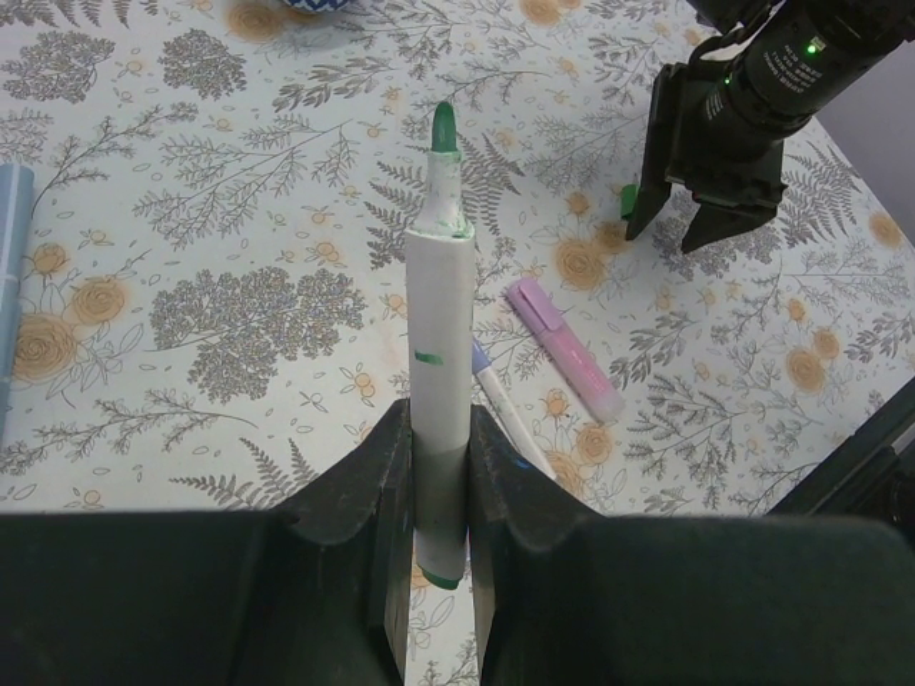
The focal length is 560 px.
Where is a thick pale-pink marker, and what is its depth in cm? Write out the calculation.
Location: (532, 303)
Edge pixels: (516, 281), (615, 416)
Size in pixels = sqrt((615 - 516)**2 + (416 - 281)**2) = 167 px
True size ~ 11.8 cm
Distance from the camera = focal length * true size / size in pixels = 560 * 11.8 / 167 = 39.6 cm
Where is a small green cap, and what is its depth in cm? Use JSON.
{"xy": [443, 125], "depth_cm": 9.1}
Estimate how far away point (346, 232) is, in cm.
39.3
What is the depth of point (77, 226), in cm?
34.3
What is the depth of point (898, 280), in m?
0.543
